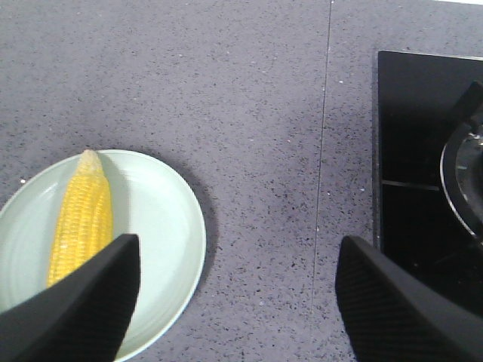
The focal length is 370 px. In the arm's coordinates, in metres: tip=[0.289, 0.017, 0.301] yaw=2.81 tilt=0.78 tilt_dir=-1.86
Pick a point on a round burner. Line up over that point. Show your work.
Round burner: at (465, 182)
Going straight down, the gripper lands at: (244, 305)
Gap right in the picture ~ 0.215 m
Gap up in the picture ~ 0.114 m
Picture right, in the arm's axes = (cos(yaw), sin(yaw)) = (cos(2.81), sin(2.81)) = (-0.946, 0.326)
Picture up, in the arm's axes = (-sin(yaw), cos(yaw)) = (-0.326, -0.946)
Move = gap right * picture right + gap up * picture up = 0.215 * (-0.946, 0.326) + 0.114 * (-0.326, -0.946) = (-0.241, -0.038) m
Goal = tip + move = (0.289, 0.017) + (-0.241, -0.038) = (0.048, -0.021) m
Length of the move = sqrt((-0.241)**2 + (-0.038)**2) = 0.244 m
Lined up before moving (within 0.02 m)? 0.244 >= 0.02, so no
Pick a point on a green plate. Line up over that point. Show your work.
Green plate: at (163, 227)
Going straight down, the gripper lands at: (244, 305)
Gap right in the picture ~ -0.078 m
Gap up in the picture ~ 0.068 m
Picture right, in the arm's axes = (cos(yaw), sin(yaw)) = (cos(2.81), sin(2.81)) = (-0.946, 0.326)
Picture up, in the arm's axes = (-sin(yaw), cos(yaw)) = (-0.326, -0.946)
Move = gap right * picture right + gap up * picture up = -0.078 * (-0.946, 0.326) + 0.068 * (-0.326, -0.946) = (0.052, -0.090) m
Goal = tip + move = (0.289, 0.017) + (0.052, -0.090) = (0.341, -0.073) m
Length of the move = sqrt(0.052**2 + (-0.090)**2) = 0.104 m
Lined up before moving (within 0.02 m)? 0.104 >= 0.02, so no
